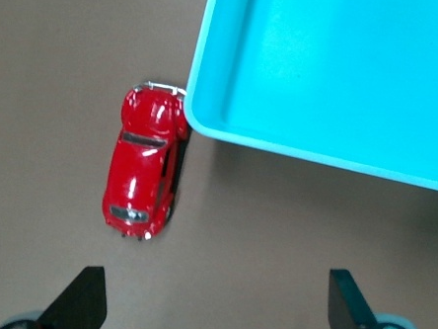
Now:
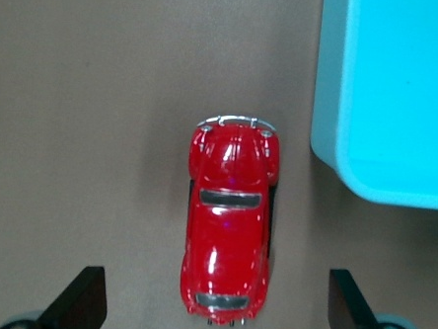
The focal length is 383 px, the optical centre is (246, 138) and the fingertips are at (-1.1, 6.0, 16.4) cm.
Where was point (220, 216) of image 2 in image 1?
[134, 152]
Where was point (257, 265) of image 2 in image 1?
[158, 193]
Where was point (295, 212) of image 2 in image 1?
[198, 163]
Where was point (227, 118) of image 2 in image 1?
[156, 85]
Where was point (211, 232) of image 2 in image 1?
[126, 163]
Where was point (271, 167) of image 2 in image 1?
[181, 124]
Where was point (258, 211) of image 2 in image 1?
[161, 153]
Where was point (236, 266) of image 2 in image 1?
[141, 190]
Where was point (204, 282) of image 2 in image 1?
[117, 199]
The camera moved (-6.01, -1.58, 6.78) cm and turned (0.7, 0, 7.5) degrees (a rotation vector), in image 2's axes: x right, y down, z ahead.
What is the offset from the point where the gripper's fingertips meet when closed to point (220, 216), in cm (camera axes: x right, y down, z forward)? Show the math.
In image 1: (134, 152)
Lens distortion: small
With the camera's turn undone = (134, 152) rotated by (-0.7, 0, -7.5) degrees = (137, 171)
Disparity in x = 137 - 220 = -83 px
Pixels from centre = 137 - 246 = -109 px
Depth = (focal length * move right - pixels from centre * move ahead) / disparity = (383 * (-6.01) - (-109) * 6.78) / (-83) = (-2301.83 - (-739.02)) / (-83) = -1562.81 / (-83) = 18.8 cm
Right of the camera = (x - centre x) * depth / focal length = (220 - 246) * 18.8 / 383 = -1.3 cm
Down from the camera = (y - centre y) * depth / focal length = (216 - 138) * 18.8 / 383 = 3.8 cm
Offset = (right, down, depth) - fingertips = (-1.3, 3.8, 18.8) - (-1.1, 6.0, 16.4) = (-0.2, -2.2, 2.4) cm
Would closing now pinch that exact spot? no
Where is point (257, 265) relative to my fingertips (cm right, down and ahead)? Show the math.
In image 1: (158, 193)
Lens distortion: small
With the camera's turn undone = (158, 193) rotated by (-0.7, 0, -7.5) degrees = (166, 209)
Disparity in x = 166 - 257 = -91 px
Pixels from centre = 166 - 246 = -80 px
Depth = (focal length * move right - pixels from centre * move ahead) / disparity = (383 * (-6.01) - (-80) * 6.78) / (-91) = (-2301.83 - (-542.4)) / (-91) = -1759.43 / (-91) = 19.3 cm
Right of the camera = (x - centre x) * depth / focal length = (257 - 246) * 19.3 / 383 = 0.6 cm
Down from the camera = (y - centre y) * depth / focal length = (265 - 138) * 19.3 / 383 = 6.4 cm
Offset = (right, down, depth) - fingertips = (0.6, 6.4, 19.3) - (-1.1, 6.0, 16.4) = (1.7, 0.4, 2.9) cm
Would closing now pinch that exact spot? no
